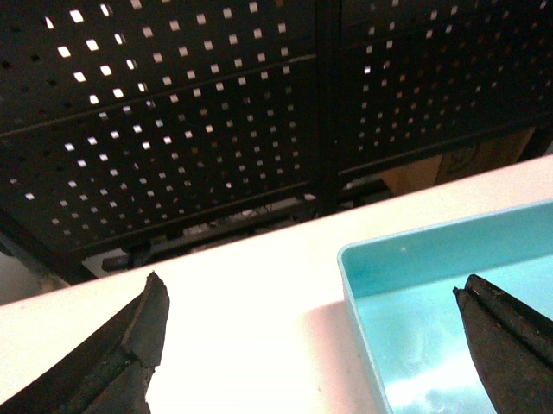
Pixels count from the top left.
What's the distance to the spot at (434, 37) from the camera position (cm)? ~59.9 centimeters
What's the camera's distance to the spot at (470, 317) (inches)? ~3.7 inches
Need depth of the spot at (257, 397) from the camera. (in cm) ~34.0 centimeters
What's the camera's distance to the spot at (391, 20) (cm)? ~56.3 centimeters
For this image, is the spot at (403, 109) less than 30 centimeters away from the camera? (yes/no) No
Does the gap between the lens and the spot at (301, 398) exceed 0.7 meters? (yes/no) No
